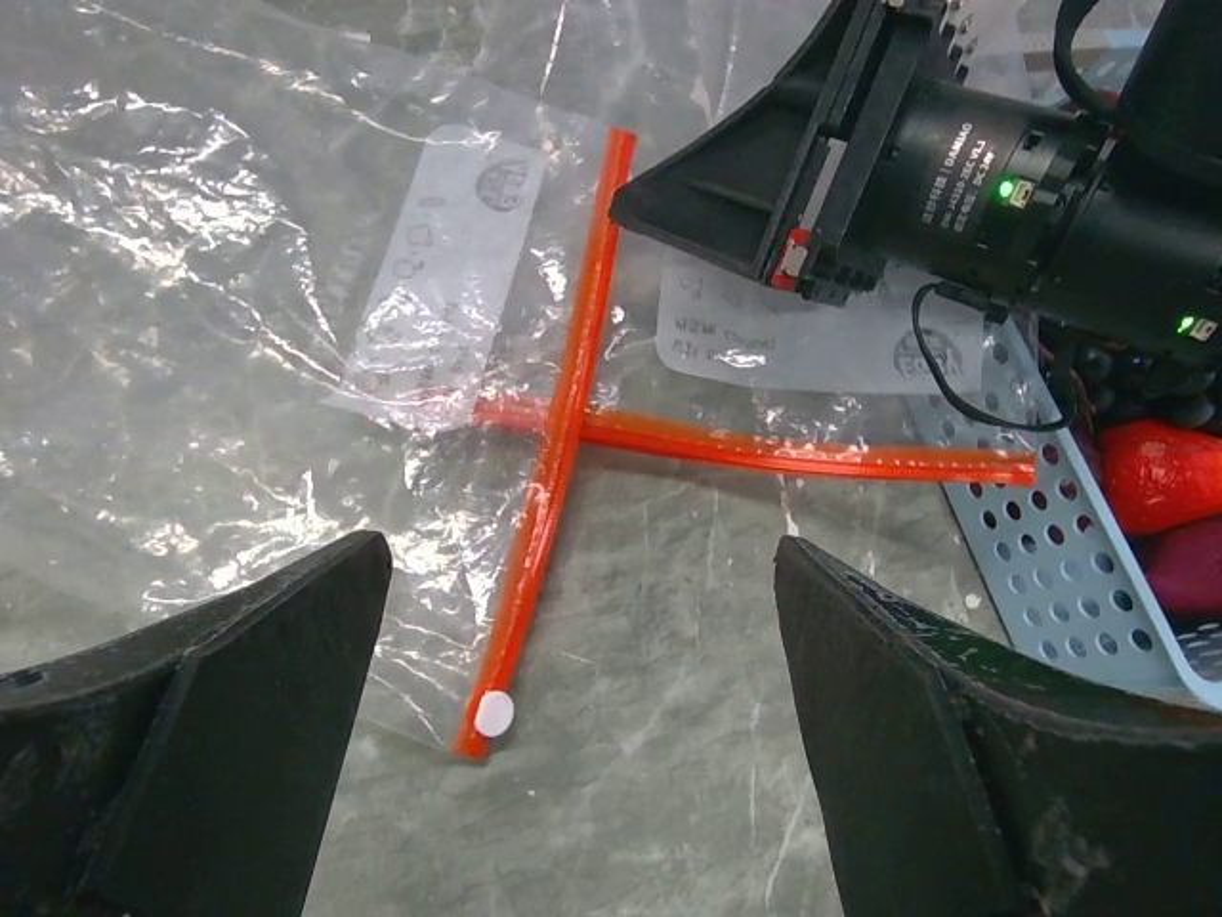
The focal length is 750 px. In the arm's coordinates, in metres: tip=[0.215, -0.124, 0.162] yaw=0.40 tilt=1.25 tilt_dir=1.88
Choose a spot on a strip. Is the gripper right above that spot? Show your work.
Strip: at (562, 430)
Spot straight below the gripper: (514, 648)
Gap right in the image ≈ 0.012 m
Gap up in the image ≈ 0.082 m
Image right, in the arm's axes = (cos(yaw), sin(yaw)) = (cos(0.40), sin(0.40)) = (0.921, 0.389)
Image up, in the arm's axes = (-sin(yaw), cos(yaw)) = (-0.389, 0.921)
Move = gap right × image right + gap up × image up = 0.012 × (0.921, 0.389) + 0.082 × (-0.389, 0.921) = (-0.021, 0.080) m
New position = tip + move = (0.215, -0.124) + (-0.021, 0.080) = (0.194, -0.044) m
Length of the move = √((-0.021)² + 0.080²) = 0.083 m
Lined up (within 0.02 m)? 0.083 ≥ 0.02, so no
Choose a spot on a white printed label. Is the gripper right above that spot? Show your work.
White printed label: at (728, 329)
Spot straight below the gripper: (514, 648)
Gap right in the image ≈ 0.091 m
Gap up in the image ≈ 0.149 m
Image right, in the arm's axes = (cos(yaw), sin(yaw)) = (cos(0.40), sin(0.40)) = (0.921, 0.389)
Image up, in the arm's axes = (-sin(yaw), cos(yaw)) = (-0.389, 0.921)
Move = gap right × image right + gap up × image up = 0.091 × (0.921, 0.389) + 0.149 × (-0.389, 0.921) = (0.026, 0.173) m
New position = tip + move = (0.215, -0.124) + (0.026, 0.173) = (0.241, 0.049) m
Length of the move = √(0.026² + 0.173²) = 0.175 m
Lined up (within 0.02 m)? 0.175 ≥ 0.02, so no
